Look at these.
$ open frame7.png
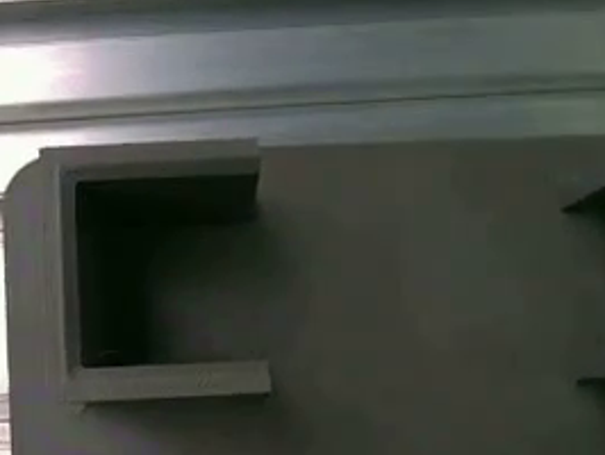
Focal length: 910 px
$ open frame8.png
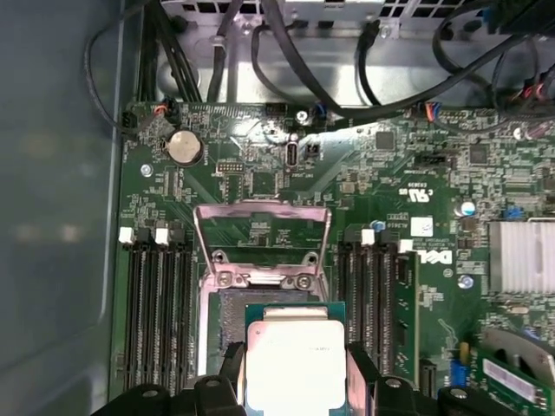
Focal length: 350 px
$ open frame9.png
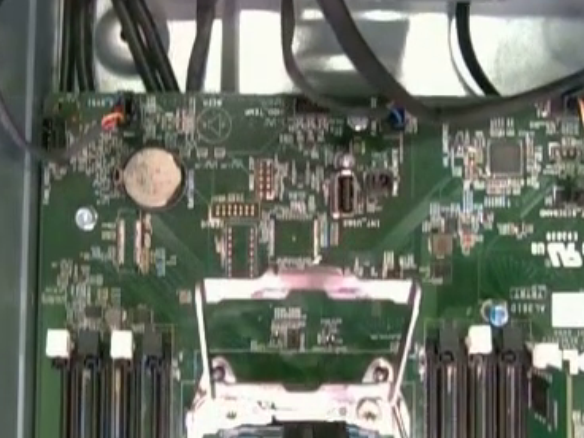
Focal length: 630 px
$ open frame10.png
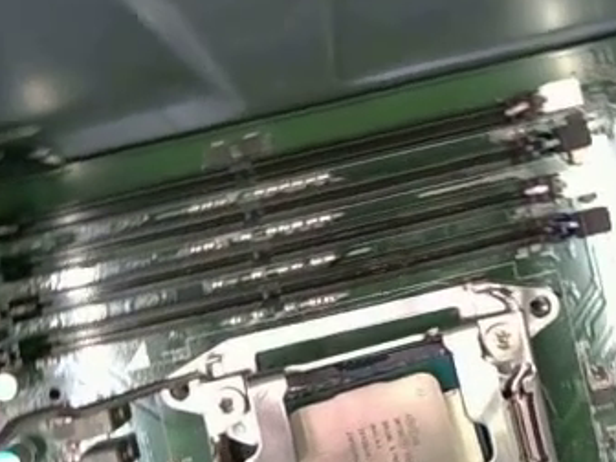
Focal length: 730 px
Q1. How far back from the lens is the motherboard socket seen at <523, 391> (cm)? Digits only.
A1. 17.9

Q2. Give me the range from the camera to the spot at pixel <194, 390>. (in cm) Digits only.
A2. 18.8

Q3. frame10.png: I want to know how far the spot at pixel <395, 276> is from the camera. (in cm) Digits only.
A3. 18.4

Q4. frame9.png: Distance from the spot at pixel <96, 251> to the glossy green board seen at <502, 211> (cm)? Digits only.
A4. 14.3

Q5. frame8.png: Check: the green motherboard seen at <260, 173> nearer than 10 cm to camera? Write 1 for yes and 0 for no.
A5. 0

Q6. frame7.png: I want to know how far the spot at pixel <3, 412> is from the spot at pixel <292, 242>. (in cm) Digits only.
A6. 6.6

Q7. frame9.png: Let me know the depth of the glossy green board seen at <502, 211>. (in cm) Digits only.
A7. 22.3

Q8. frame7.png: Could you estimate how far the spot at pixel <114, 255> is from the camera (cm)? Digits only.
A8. 16.8

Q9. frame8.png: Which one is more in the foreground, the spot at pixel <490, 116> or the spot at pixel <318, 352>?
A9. spot at pixel <318, 352>

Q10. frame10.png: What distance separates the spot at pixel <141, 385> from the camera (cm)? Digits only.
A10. 19.0

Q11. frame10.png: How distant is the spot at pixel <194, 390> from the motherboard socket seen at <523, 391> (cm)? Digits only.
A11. 8.3

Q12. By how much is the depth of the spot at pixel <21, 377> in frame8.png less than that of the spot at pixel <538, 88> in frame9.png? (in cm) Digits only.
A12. 8.0

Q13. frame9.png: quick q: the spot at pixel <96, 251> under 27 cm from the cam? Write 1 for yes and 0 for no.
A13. 1

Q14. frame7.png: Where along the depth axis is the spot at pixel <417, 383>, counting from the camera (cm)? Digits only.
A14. 17.3

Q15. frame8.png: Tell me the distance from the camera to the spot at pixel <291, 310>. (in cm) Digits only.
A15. 15.5

